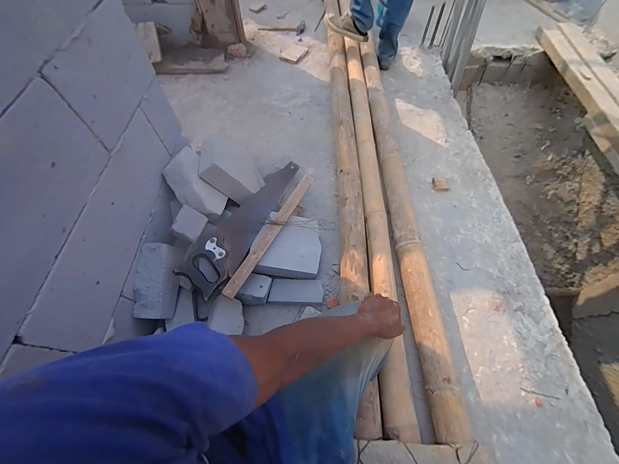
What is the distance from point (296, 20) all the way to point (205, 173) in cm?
144.5

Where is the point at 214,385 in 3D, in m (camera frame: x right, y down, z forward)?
(-0.088, 0.143, 0.260)

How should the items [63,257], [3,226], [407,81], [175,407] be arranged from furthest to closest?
[407,81]
[63,257]
[3,226]
[175,407]

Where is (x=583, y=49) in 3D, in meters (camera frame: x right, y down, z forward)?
(1.456, -0.970, 1.486)

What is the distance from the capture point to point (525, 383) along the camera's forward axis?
0.778 m

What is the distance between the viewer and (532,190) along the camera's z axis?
1.748m

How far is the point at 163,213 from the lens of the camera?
2.858 feet

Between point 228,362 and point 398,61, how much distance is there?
172.2 centimetres

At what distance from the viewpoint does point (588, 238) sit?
169.5 cm

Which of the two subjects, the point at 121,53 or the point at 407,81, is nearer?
the point at 121,53

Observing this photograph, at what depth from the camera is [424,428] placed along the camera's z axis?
716mm

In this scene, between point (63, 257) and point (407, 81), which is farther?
point (407, 81)

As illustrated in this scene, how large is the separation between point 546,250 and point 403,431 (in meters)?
1.750

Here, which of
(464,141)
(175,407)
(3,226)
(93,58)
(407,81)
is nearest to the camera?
(175,407)

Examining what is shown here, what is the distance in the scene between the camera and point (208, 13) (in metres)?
1.439

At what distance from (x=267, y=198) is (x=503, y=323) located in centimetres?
83.6

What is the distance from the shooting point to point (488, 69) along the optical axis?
1610 millimetres

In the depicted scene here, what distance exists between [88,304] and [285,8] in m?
2.056

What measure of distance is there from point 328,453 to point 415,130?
4.118 feet

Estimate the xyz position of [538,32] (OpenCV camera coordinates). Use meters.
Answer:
(1.278, -1.112, 1.562)

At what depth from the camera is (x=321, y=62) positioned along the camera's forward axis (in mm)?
1544

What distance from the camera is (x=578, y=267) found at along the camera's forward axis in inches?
68.35

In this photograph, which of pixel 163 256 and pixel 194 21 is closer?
pixel 163 256
